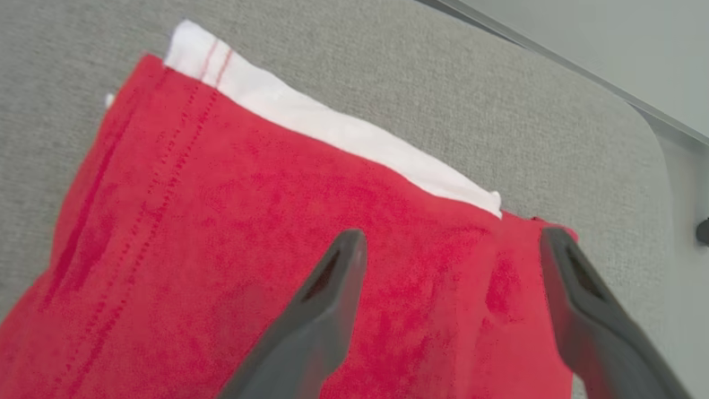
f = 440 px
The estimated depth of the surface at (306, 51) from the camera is 242 mm.
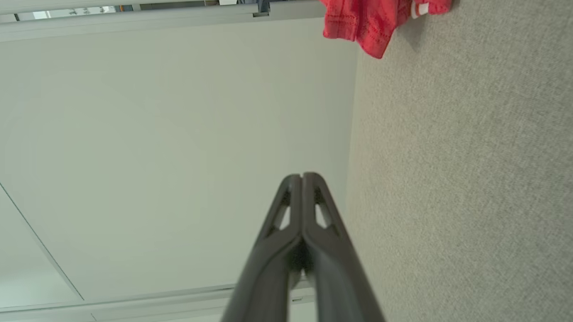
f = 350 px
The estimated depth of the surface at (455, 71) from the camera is 217 mm.
